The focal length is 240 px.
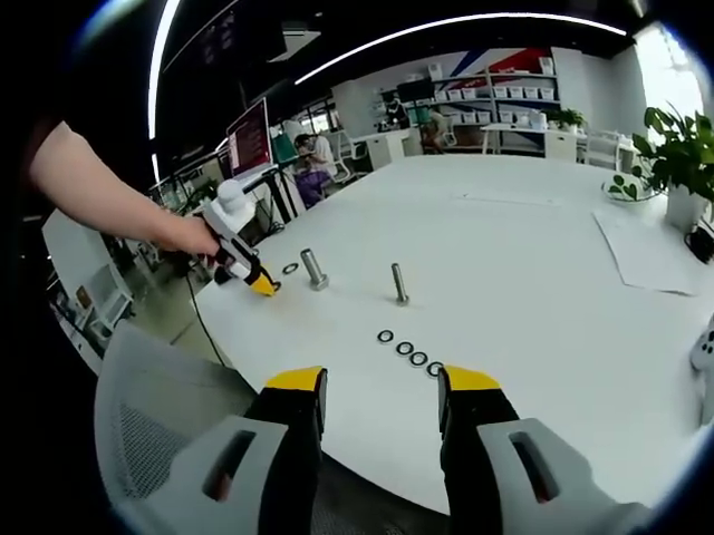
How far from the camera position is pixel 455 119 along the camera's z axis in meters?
4.173

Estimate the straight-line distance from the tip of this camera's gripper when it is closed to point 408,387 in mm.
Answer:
104

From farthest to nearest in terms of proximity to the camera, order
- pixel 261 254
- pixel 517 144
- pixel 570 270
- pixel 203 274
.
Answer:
pixel 517 144 > pixel 203 274 > pixel 261 254 > pixel 570 270

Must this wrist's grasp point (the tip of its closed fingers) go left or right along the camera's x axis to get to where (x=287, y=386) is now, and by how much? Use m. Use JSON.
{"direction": "left", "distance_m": 0.047}

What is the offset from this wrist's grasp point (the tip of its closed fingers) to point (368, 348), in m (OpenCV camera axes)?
(-0.018, 0.039, 0.132)

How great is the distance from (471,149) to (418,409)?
517.5 centimetres

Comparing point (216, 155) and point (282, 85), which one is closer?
point (282, 85)

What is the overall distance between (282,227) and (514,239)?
0.601 metres

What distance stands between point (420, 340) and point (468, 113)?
209.38 inches

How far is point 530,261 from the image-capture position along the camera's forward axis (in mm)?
304

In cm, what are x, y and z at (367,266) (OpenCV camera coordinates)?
(-1.1, 0.1, 39.8)

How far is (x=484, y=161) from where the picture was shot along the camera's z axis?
838 millimetres

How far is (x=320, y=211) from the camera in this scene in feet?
2.370

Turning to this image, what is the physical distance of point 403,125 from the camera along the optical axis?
4.176 m

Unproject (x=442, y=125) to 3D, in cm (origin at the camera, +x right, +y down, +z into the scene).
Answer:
(121.1, -251.1, 353.3)

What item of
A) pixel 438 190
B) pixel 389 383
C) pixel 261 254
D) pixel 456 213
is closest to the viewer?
pixel 389 383

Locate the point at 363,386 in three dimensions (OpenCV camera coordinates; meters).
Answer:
(-0.011, 0.123, 0.220)

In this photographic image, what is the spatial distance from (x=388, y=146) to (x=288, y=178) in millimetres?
1593

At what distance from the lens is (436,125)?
11.242 feet

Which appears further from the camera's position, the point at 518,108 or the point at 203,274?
the point at 518,108

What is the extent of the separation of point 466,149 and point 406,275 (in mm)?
4991

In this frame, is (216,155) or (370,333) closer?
(370,333)

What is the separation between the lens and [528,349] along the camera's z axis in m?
0.198

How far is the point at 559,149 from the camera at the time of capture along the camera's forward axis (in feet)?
5.761

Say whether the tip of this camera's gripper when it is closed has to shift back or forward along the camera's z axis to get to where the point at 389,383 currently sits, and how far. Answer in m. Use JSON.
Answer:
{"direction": "forward", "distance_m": 0.088}

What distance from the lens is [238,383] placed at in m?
0.323

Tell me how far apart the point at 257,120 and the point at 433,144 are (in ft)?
11.890
